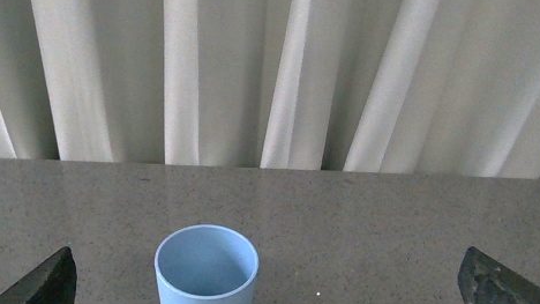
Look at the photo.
> How far ahead, along the approach direction, is the blue cup at x=205, y=264 from the gripper fingers? (Unit: centimeters)
The fingertips would come level with the blue cup at x=205, y=264 after a forward move of 22.1 cm.
> Where does the blue cup at x=205, y=264 sit, left or right, with respect to the gripper?
In the photo, the blue cup at x=205, y=264 is found to the left of the gripper.
